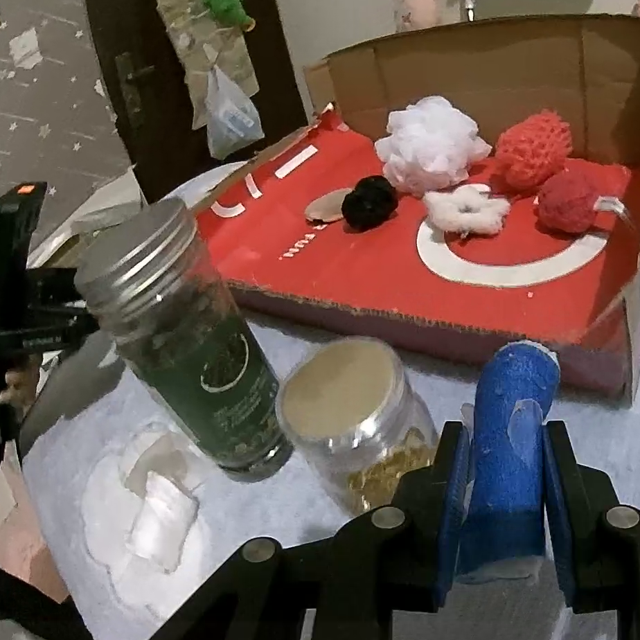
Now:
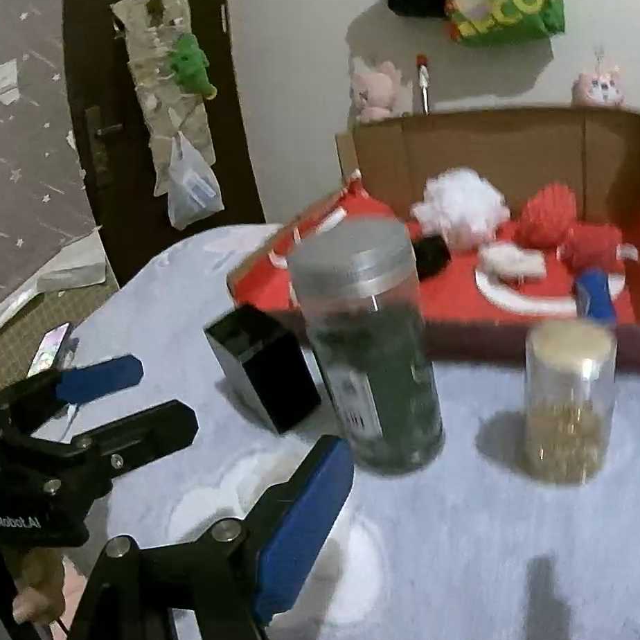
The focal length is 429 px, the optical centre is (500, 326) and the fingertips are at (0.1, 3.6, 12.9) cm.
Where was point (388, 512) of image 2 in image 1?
[220, 517]
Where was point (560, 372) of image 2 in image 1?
[315, 443]
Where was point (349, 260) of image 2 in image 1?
[115, 265]
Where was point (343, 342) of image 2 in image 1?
[131, 353]
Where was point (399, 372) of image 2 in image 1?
[190, 385]
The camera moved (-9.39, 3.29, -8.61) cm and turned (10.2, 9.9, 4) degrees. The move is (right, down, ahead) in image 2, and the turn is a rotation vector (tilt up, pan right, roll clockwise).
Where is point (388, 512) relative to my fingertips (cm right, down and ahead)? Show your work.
Same point in image 1: (220, 517)
Lens distortion: too large to triangulate
Depth ≈ 20.2 cm
Right of the camera ≈ -5.8 cm
Down from the camera ≈ 9.7 cm
From the fingertips = (right, down, depth) - fingertips = (-5.8, 9.7, 20.2) - (0.1, 3.6, 12.9) = (-5.9, 6.1, 7.3) cm
Is that point where the fingertips would close? no
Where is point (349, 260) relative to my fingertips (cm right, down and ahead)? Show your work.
Same point in image 1: (115, 265)
Lens distortion: too large to triangulate
Depth ≈ 15.8 cm
Right of the camera ≈ -5.9 cm
Down from the camera ≈ -2.6 cm
From the fingertips = (right, down, depth) - fingertips = (-5.9, -2.6, 15.8) - (0.1, 3.6, 12.9) = (-6.0, -6.2, 2.9) cm
Is that point where the fingertips would close? no
